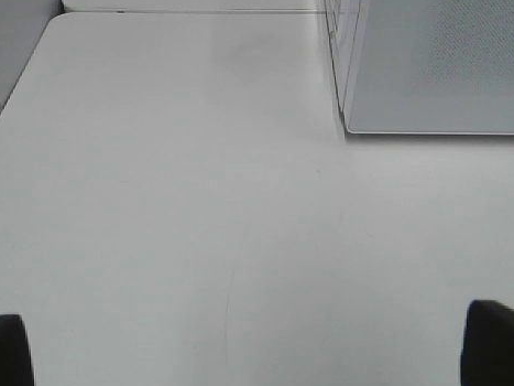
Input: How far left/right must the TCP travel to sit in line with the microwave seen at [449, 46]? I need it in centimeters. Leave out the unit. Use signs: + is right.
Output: 17.8
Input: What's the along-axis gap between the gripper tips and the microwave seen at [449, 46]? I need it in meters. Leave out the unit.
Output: 0.365
